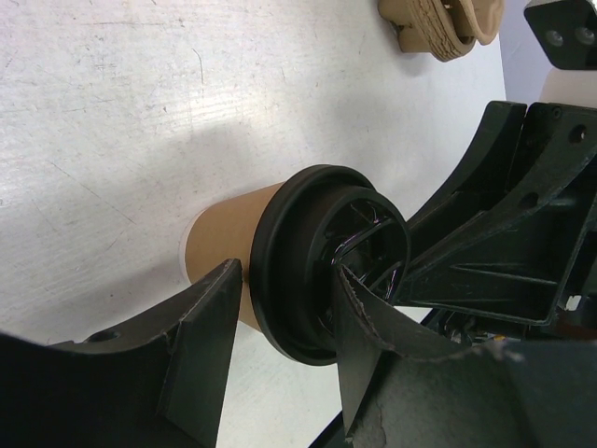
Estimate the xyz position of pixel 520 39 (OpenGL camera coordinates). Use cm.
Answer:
(37.3, 31.5, -60.5)

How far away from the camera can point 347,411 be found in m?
0.094

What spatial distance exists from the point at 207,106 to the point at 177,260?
0.096 metres

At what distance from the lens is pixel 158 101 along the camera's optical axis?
0.204 meters

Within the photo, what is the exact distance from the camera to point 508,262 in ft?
0.592

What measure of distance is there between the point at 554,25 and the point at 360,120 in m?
0.170

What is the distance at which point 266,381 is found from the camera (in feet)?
0.856

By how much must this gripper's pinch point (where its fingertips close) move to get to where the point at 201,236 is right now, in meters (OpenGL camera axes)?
(-0.045, 0.013, -0.045)

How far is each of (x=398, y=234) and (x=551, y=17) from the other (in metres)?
0.128

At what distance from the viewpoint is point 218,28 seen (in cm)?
23.0

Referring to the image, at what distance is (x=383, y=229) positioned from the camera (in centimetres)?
16.7

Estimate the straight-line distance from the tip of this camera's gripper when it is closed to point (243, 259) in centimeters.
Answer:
1.7

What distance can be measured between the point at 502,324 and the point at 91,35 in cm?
49.5

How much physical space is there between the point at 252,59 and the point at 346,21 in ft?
0.392

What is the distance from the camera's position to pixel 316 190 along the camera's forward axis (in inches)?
5.97

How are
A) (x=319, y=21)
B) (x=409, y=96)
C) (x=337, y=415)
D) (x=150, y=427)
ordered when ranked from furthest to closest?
(x=409, y=96), (x=337, y=415), (x=319, y=21), (x=150, y=427)

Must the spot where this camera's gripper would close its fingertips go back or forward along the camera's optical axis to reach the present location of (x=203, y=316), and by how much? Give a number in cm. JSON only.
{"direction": "back", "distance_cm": 5.5}

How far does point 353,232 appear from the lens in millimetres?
155

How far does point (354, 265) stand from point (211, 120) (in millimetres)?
133

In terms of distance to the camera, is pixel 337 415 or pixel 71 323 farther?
pixel 337 415

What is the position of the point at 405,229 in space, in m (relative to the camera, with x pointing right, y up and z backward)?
(0.051, 0.000, -0.171)

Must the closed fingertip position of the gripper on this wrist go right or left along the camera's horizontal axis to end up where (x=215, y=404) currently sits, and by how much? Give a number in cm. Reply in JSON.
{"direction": "left", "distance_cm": 1.9}

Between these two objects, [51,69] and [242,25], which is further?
[242,25]

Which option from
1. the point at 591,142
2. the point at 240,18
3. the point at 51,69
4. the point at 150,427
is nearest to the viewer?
the point at 150,427

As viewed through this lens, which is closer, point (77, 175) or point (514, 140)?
point (77, 175)

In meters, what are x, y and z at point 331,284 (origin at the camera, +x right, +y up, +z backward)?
(0.013, -0.021, -0.137)

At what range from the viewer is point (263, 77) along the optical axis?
0.837ft
